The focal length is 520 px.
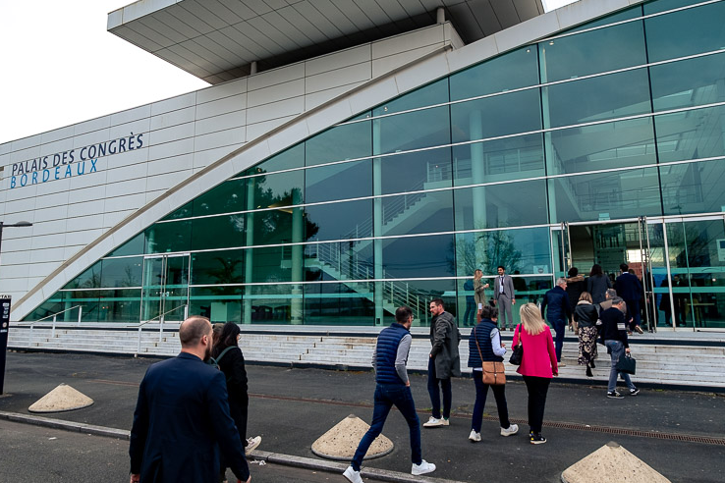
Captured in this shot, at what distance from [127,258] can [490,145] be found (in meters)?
17.6

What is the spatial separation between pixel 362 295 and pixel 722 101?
495 inches

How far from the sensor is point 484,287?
15.4 meters

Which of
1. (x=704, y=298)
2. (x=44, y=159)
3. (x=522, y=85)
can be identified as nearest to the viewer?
(x=704, y=298)

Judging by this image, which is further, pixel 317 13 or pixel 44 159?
pixel 44 159

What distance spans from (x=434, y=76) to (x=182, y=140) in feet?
41.8

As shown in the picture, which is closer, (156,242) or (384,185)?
(384,185)

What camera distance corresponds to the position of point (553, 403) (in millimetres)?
9381

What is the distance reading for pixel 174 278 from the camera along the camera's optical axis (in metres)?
23.5

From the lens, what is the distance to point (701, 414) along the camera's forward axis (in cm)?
834

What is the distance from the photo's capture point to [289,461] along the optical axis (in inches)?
265

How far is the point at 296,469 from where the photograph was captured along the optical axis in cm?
659

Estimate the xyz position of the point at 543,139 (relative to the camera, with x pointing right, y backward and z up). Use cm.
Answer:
(585, -1636, 328)

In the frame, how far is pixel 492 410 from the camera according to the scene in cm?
898

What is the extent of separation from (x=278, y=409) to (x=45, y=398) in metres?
4.65

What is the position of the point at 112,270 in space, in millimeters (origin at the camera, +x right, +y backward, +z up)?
(-11715, -25337, -1337)

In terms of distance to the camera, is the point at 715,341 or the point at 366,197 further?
the point at 366,197

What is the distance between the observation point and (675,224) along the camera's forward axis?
1403cm

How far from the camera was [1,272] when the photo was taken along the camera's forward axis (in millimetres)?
30196

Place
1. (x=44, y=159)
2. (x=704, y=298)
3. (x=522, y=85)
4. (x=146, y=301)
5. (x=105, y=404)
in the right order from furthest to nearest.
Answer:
1. (x=44, y=159)
2. (x=146, y=301)
3. (x=522, y=85)
4. (x=704, y=298)
5. (x=105, y=404)

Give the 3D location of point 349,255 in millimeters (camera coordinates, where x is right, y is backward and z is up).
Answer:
(-456, -19183, -510)

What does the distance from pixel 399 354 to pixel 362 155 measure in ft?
48.0

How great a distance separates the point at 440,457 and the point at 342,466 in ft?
4.04
